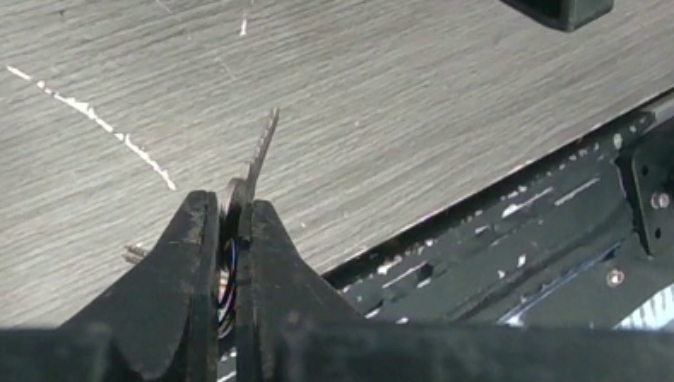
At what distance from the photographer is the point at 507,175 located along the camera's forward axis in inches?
15.87

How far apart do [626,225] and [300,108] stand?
0.786ft

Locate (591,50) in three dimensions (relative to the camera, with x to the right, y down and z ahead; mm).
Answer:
(142, -81, 436)

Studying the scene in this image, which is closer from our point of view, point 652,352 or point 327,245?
point 652,352

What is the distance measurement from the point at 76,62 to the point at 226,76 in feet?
0.208

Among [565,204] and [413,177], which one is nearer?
[413,177]

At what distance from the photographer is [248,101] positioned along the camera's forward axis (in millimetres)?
307

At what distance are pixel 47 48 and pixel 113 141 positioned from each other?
0.140 ft

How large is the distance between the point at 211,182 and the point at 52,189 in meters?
0.065

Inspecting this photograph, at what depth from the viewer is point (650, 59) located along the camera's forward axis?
470 mm

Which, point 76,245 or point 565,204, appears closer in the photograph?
point 76,245

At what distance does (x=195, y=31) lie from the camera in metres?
0.289

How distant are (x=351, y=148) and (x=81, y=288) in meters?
0.136

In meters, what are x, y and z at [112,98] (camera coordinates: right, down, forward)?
(-0.086, -0.035, 0.271)

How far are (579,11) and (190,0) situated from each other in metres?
0.147

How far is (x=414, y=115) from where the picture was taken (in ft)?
1.187

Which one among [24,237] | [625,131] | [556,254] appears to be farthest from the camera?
[625,131]

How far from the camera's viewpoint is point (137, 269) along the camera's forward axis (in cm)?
10.0

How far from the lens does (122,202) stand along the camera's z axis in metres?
0.277

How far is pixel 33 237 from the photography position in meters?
0.259

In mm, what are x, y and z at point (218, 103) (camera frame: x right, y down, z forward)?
(-49, -36, 298)

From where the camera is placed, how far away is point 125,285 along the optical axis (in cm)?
9.4

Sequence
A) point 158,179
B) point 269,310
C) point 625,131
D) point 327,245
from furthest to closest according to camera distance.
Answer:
1. point 625,131
2. point 327,245
3. point 158,179
4. point 269,310
